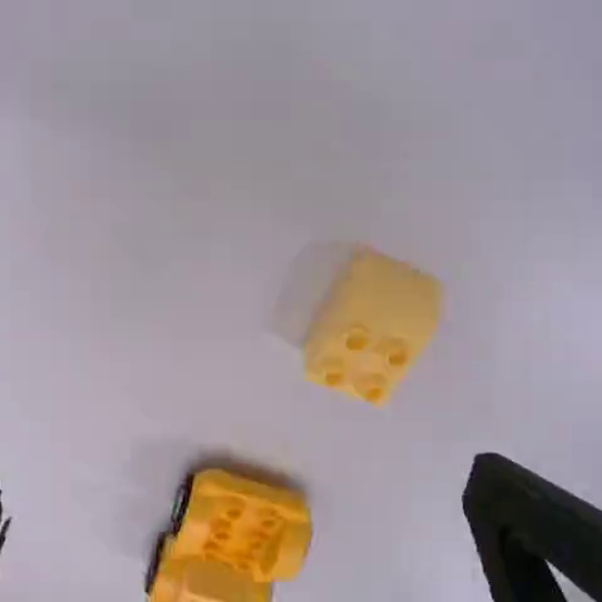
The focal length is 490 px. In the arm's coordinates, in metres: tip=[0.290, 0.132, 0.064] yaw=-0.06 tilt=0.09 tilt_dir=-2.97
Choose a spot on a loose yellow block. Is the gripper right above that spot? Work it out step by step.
Loose yellow block: at (371, 329)
Where the gripper would land: (260, 277)
Error right in the image ≈ 0.039 m
Error up in the image ≈ -0.009 m
Image right, in the arm's axes = (cos(yaw), sin(yaw)) = (cos(-0.06), sin(-0.06)) = (0.998, -0.060)
Image up, in the arm's axes = (-sin(yaw), cos(yaw)) = (0.060, 0.998)
Move = error right * image right + error up * image up = 0.039 * (0.998, -0.060) + (-0.009) * (0.060, 0.998) = (0.038, -0.011) m
Goal = tip + move = (0.290, 0.132) + (0.038, -0.011) = (0.328, 0.121) m
Length of the move = sqrt(0.038^2 + (-0.011)^2) = 0.040 m
Lined up (within 0.02 m)? 0.040 >= 0.02, so no
